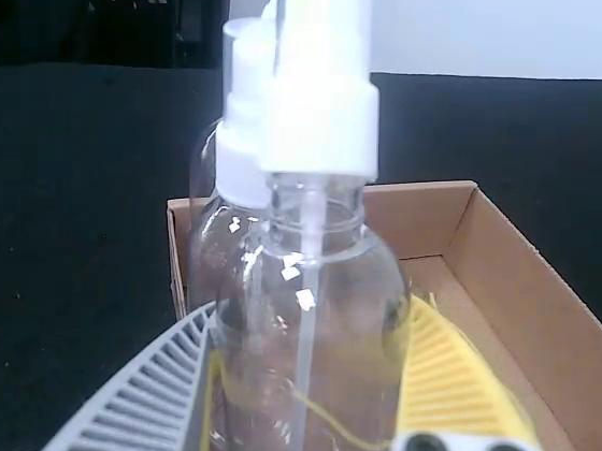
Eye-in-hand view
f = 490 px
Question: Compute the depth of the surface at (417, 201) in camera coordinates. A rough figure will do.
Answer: 24 centimeters.

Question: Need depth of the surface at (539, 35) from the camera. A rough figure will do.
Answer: 80 centimeters.

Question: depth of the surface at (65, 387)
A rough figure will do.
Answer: 18 centimeters.

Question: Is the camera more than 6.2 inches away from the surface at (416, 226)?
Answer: Yep.

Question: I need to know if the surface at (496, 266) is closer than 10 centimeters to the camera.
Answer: Nope.

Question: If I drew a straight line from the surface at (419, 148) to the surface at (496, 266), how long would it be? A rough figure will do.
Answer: 13 centimeters.

